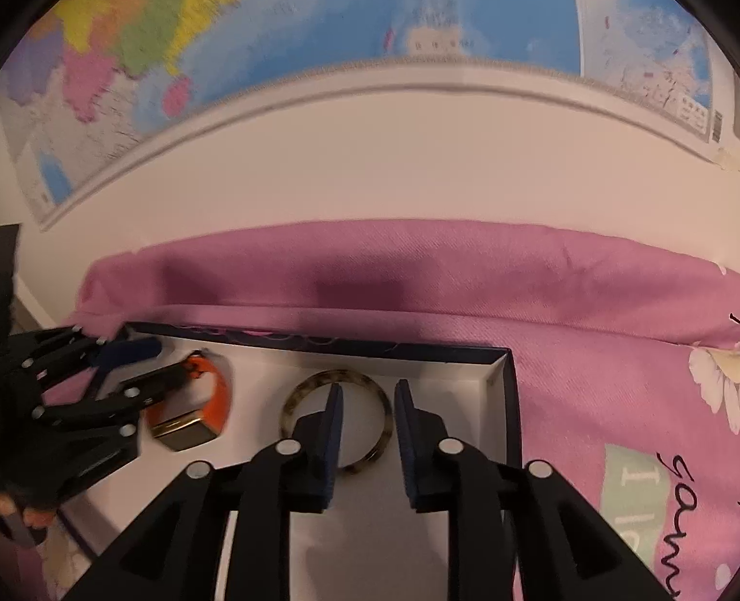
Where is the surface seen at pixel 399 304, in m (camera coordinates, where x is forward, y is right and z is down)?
(0.225, 0.023, 0.003)

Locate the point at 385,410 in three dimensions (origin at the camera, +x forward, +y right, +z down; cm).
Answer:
(14.6, 0.8, 5.7)

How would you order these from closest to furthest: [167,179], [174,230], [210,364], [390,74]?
[390,74] < [210,364] < [167,179] < [174,230]

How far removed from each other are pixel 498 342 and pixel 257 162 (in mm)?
206

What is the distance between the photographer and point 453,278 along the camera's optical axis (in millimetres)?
205

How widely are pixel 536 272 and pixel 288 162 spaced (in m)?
0.193

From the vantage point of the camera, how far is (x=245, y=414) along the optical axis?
0.158 meters

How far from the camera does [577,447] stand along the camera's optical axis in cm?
11.3

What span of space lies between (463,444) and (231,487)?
0.068 metres

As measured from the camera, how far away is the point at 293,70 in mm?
141

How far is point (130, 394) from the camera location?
11.0 centimetres

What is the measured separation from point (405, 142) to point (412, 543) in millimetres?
223

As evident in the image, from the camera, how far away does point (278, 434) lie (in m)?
0.144

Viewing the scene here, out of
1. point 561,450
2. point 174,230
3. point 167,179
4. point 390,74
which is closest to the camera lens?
point 561,450

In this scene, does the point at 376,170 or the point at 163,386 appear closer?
the point at 163,386

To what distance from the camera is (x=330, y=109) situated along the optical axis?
16.0 centimetres

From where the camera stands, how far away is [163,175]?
20.7 centimetres

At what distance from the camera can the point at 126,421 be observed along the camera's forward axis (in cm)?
10.0

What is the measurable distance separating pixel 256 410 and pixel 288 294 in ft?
0.352

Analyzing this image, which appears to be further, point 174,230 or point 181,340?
point 174,230

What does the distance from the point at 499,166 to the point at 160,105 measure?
0.263 meters

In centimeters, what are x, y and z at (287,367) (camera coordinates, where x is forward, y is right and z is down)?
(17.5, -5.1, 4.1)

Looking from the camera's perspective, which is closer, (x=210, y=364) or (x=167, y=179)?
(x=210, y=364)
